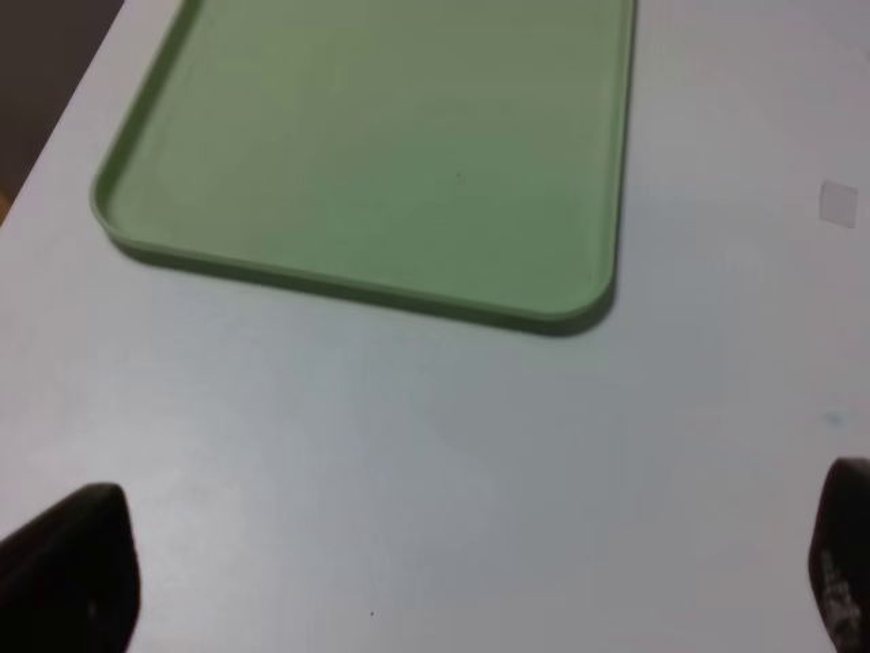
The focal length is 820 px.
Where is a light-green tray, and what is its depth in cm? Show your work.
Position in the image: (381, 151)
Endpoints: (121, 129), (621, 169)
Span in the image = sqrt((621 - 121)^2 + (169 - 129)^2) = 502 px
True span ≈ 24.9 cm
Distance = focal length * true span / span in the image = 820 * 24.9 / 502 = 40.7 cm
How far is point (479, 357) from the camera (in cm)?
36.9
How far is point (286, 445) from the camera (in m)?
0.346
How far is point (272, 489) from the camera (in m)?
0.337
